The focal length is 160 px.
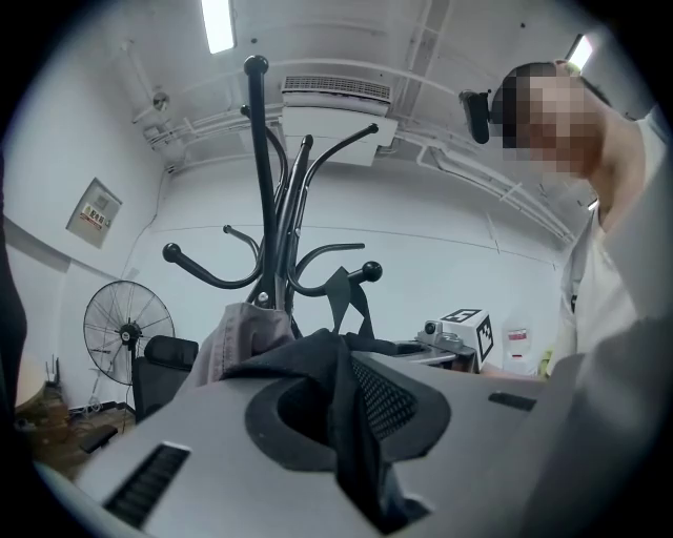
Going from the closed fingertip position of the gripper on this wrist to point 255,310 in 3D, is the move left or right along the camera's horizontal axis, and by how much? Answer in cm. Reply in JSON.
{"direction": "left", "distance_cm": 8.0}

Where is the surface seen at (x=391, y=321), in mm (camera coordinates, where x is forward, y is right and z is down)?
(1149, 410, 390)

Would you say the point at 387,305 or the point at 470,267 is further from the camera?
the point at 470,267

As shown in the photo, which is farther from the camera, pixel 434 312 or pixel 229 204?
pixel 229 204

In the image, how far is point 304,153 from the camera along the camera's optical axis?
286 mm

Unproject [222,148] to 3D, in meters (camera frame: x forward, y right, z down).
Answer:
(1.435, -1.455, -1.536)

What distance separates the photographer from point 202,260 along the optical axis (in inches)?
46.36

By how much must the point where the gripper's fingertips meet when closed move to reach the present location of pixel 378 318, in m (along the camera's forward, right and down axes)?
(1.036, 0.292, 0.314)

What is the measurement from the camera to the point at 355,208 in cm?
144.8

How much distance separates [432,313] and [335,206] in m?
1.291

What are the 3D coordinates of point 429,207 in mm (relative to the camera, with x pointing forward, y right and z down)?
(1560, 1020, -703)

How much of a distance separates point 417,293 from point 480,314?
45.65 inches

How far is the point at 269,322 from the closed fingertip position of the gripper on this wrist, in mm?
77

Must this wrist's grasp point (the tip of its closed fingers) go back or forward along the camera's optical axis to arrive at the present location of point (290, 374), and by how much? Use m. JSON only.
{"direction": "back", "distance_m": 0.034}

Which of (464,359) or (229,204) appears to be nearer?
(464,359)

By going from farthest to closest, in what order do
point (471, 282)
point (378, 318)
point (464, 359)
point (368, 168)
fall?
point (368, 168), point (471, 282), point (378, 318), point (464, 359)

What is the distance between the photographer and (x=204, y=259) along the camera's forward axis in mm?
1183

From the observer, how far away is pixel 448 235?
1469 mm

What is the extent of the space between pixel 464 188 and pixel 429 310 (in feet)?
6.285

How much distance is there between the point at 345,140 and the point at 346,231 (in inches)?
43.04

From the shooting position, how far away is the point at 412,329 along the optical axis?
3.738ft

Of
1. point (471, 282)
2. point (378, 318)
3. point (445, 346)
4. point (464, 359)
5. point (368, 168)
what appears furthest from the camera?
point (368, 168)

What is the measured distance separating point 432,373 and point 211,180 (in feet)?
7.728

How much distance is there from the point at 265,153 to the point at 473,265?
1.985 metres

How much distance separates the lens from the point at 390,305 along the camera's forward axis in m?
1.188

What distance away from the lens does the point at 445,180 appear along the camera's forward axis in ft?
5.735

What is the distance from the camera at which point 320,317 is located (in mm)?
1119
